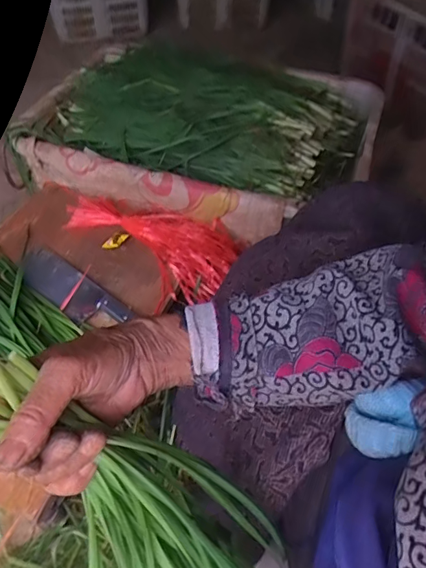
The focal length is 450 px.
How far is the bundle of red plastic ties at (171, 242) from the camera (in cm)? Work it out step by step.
Edges: (67, 222), (238, 256)
Real size ≈ 30.4 cm
Apparent size = √((238 − 67)² + (256 − 222)²) = 174 px
Distance = focal length × real size / apparent size = 450 × 30.4 / 174 = 78.6 cm
